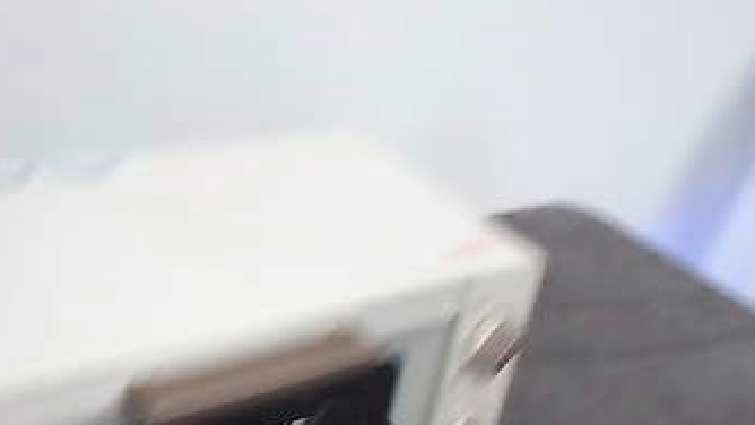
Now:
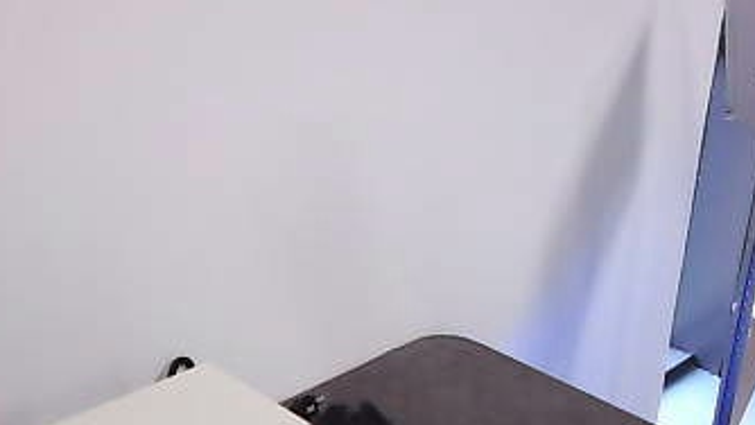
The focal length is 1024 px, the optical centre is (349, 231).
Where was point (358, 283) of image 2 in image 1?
[500, 127]
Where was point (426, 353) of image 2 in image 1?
[553, 219]
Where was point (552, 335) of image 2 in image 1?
[681, 241]
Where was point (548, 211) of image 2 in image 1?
[707, 105]
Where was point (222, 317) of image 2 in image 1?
[362, 123]
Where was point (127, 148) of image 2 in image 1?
out of view
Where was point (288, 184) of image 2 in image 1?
out of view
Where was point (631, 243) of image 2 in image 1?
out of view
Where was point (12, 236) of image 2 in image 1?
out of view
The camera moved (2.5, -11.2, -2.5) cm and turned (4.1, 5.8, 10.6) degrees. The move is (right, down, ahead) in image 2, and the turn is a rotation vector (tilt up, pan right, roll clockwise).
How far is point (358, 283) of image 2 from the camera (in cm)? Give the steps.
Same point in image 1: (500, 127)
Lens distortion: small
Without the rotation = (500, 127) rotated by (-4.1, -5.8, -10.6) degrees = (381, 185)
Disparity in y = 185 - 283 = -98 px
Pixels from centre = 185 - 231 = -46 px
Depth = (focal length * move down - pixels from centre * move ahead) / disparity = (1024 * (-11.2) - (-46) * (-2.5)) / (-98) = (-11468.8 - 115) / (-98) = -11583.8 / (-98) = 118.2 cm
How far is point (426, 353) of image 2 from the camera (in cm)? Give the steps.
Same point in image 1: (553, 219)
Lens distortion: small
Without the rotation = (553, 219) rotated by (-4.1, -5.8, -10.6) degrees = (449, 264)
Disparity in y = 264 - 353 = -89 px
Pixels from centre = 264 - 231 = 33 px
Depth = (focal length * move down - pixels from centre * move ahead) / disparity = (1024 * (-11.2) - 33 * (-2.5)) / (-89) = (-11468.8 - (-82.5)) / (-89) = -11386.3 / (-89) = 127.9 cm
